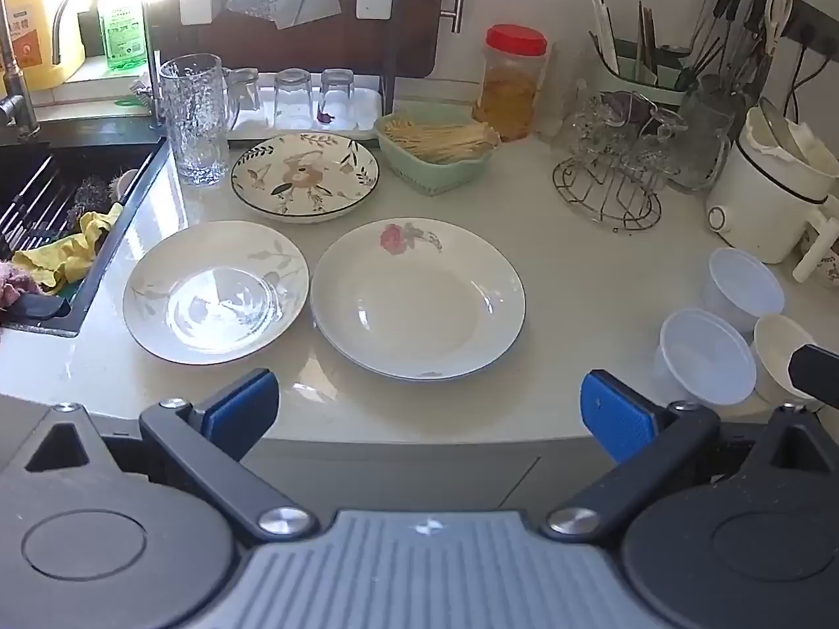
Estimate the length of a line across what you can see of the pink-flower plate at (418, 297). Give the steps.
Physical size ≈ 20.1 cm
Edge pixels: (313, 279), (524, 320)
Size in pixels = √((524 - 313)² + (320 - 279)²) = 215 px
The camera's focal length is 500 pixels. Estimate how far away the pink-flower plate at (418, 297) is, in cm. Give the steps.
Distance from the camera = focal length · physical size / size in pixels = 500 · 20.1 / 215 = 46.7 cm
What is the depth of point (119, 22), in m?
0.659
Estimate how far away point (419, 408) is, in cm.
40.6
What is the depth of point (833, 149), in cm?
90.2
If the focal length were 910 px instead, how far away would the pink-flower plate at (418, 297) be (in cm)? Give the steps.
Distance from the camera = focal length · physical size / size in pixels = 910 · 20.1 / 215 = 85.1 cm
